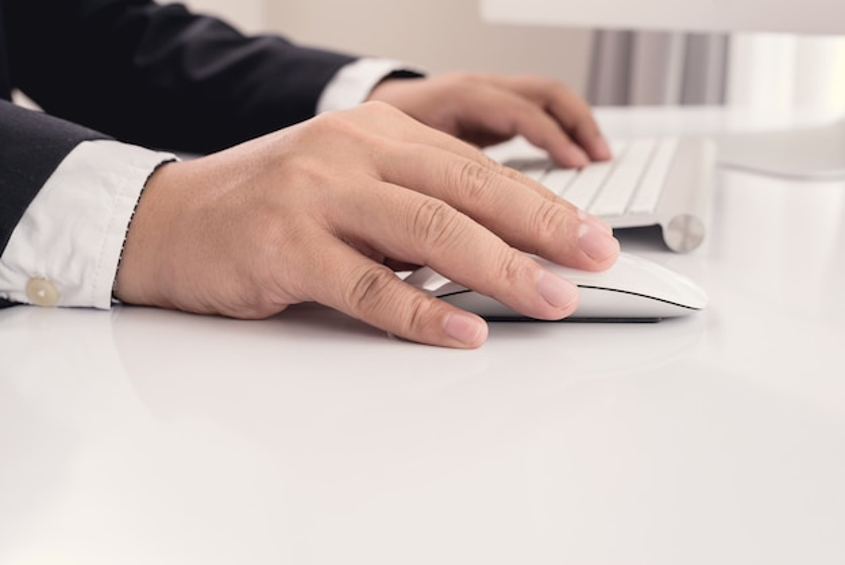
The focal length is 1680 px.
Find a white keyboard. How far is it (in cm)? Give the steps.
Location: (635, 185)
Edges: (492, 156), (707, 196)
Size in the image = √((707 − 492)² + (196 − 156)²) = 219 px
Physical size ≈ 10.4 cm
Distance = focal length × physical size / size in the image = 1680 × 10.4 / 219 = 79.8 cm
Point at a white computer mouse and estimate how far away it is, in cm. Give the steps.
Location: (597, 291)
Edges: (405, 280), (705, 293)
Size in the image = √((705 − 405)² + (293 − 280)²) = 300 px
Physical size ≈ 11.1 cm
Distance = focal length × physical size / size in the image = 1680 × 11.1 / 300 = 62.2 cm
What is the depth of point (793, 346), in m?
0.61
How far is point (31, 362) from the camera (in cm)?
59.3
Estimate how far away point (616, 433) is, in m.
0.53
